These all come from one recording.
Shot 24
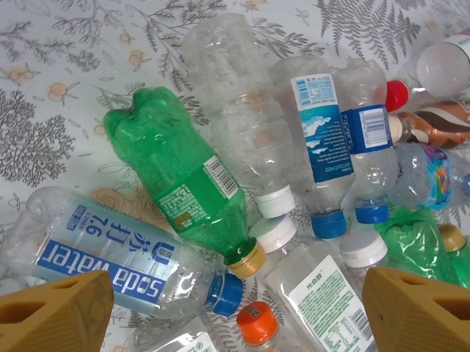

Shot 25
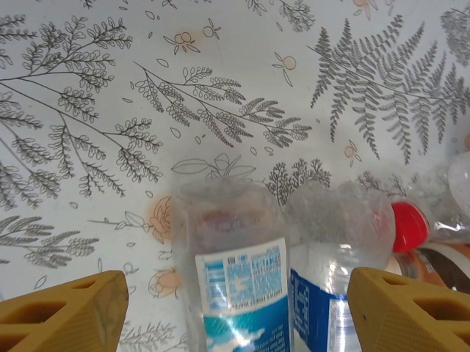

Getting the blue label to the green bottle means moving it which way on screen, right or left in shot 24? left
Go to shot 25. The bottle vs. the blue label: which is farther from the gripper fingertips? bottle
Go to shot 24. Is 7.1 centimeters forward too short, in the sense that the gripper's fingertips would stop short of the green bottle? Yes
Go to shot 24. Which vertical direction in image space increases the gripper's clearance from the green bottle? down
